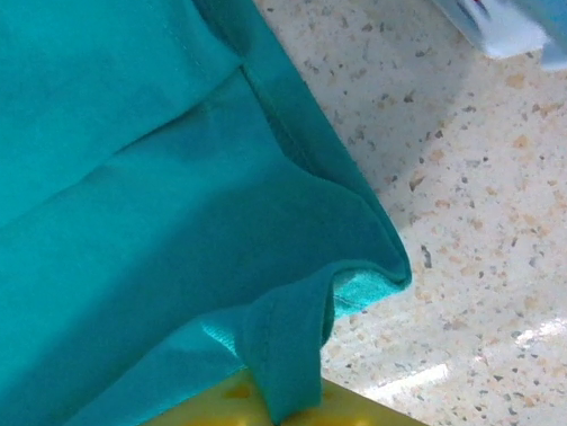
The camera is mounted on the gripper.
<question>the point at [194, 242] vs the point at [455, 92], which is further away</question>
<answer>the point at [194, 242]</answer>
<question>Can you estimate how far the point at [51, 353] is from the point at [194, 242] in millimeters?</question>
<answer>88 mm</answer>
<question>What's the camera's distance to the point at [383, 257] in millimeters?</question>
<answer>141 mm</answer>
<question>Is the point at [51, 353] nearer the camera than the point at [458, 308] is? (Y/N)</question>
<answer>N</answer>
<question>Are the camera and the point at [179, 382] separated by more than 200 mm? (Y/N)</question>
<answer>N</answer>
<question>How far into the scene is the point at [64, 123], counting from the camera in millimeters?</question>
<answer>151 mm</answer>
